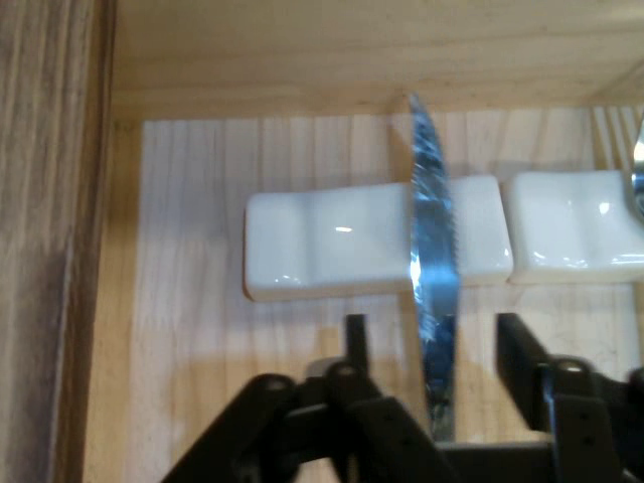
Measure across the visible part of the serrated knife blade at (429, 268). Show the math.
Actual span ≈ 1.8 cm
Endpoints: (411, 268), (458, 268)
Span in pixels = 458 - 411 = 47 px
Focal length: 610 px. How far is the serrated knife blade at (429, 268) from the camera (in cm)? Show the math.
Distance from the camera = focal length * actual span / span in pixels = 610 * 1.8 / 47 = 23.4 cm
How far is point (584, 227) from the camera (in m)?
0.24
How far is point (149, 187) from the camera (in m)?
0.27
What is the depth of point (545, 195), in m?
0.24
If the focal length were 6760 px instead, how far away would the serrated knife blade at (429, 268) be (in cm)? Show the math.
Distance from the camera = focal length * actual span / span in pixels = 6760 * 1.8 / 47 = 258.9 cm
